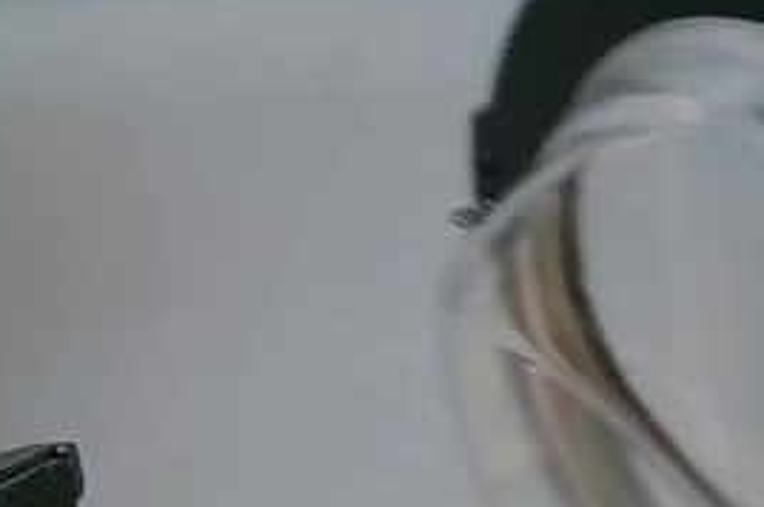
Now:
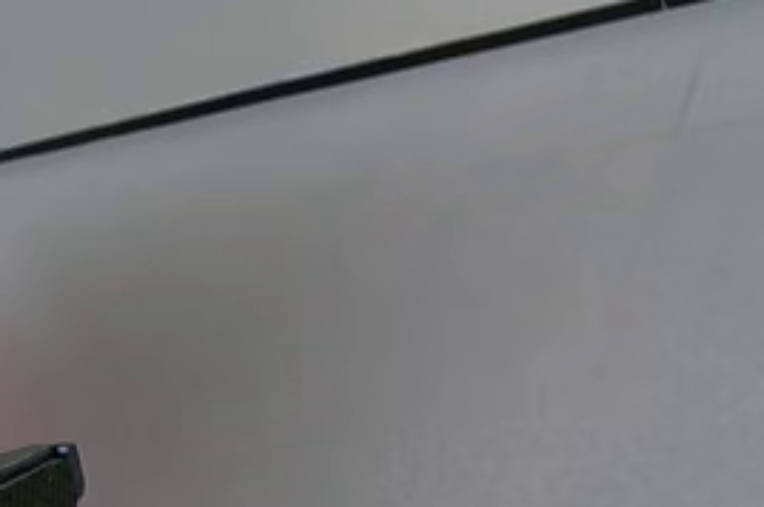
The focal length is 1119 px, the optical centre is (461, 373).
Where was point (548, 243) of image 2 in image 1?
[200, 197]
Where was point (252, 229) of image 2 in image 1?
out of view
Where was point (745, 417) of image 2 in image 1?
[372, 393]
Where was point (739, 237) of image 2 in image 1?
[383, 212]
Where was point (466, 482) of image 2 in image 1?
[102, 444]
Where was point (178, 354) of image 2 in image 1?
out of view
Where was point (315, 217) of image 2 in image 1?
out of view
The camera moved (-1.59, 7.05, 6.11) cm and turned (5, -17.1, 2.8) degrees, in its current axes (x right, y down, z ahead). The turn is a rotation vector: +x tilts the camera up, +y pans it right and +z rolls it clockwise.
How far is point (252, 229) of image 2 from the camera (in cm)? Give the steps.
Same point in image 1: out of view, so can't triangulate
Depth ≈ 176.1 cm
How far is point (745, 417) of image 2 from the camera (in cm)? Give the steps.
Same point in image 1: (372, 393)
Lens distortion: small
Corrected for the turn = (372, 393) rotated by (-5, 17.1, -2.8) degrees = (714, 489)
Parallax in y = 489 − 417 = 72 px
Pixels from centre = 489 − 373 = 116 px
Depth = (focal length × move down − pixels from centre × move ahead) / parallax = (1119 × 7.05 − 116 × 6.11) / 72 = (7888.95 − 708.76) / 72 = 7180.19 / 72 = 99.7 cm
